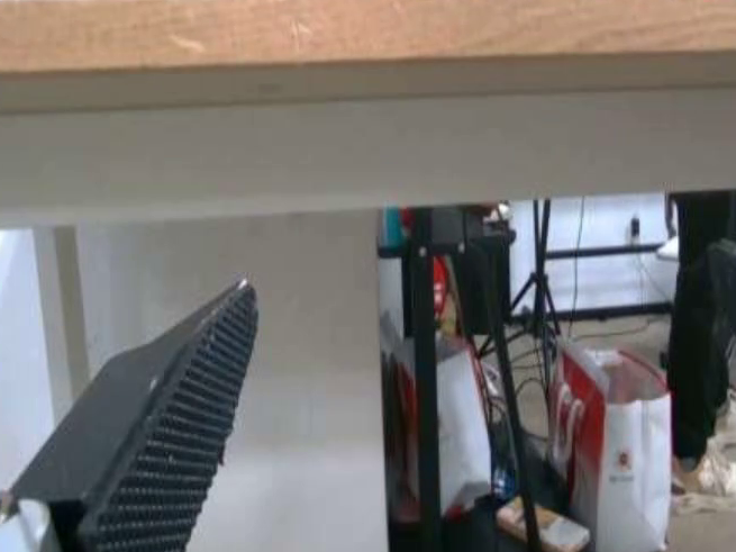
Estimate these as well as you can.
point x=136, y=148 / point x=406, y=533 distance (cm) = 101.9
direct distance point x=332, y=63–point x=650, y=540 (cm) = 124.6
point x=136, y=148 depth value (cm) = 30.2
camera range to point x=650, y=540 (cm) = 115.7
